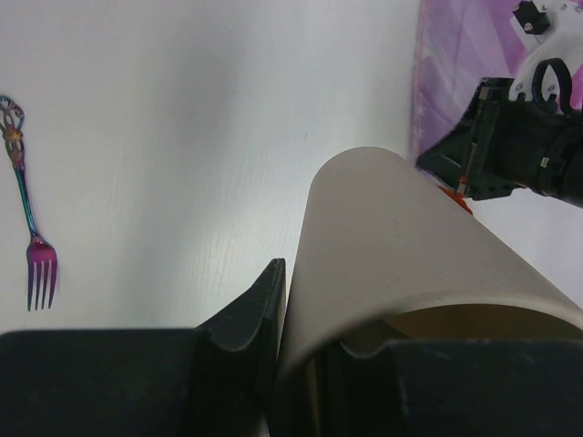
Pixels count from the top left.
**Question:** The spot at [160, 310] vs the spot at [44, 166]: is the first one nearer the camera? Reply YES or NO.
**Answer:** NO

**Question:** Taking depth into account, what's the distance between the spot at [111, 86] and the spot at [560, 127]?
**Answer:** 38.2 cm

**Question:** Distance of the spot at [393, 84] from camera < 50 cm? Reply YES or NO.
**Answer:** YES

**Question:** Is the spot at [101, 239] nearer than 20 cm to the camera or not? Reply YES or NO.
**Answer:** NO

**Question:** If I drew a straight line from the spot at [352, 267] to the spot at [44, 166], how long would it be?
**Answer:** 36.6 cm

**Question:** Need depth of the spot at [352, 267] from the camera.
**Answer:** 9.5 cm

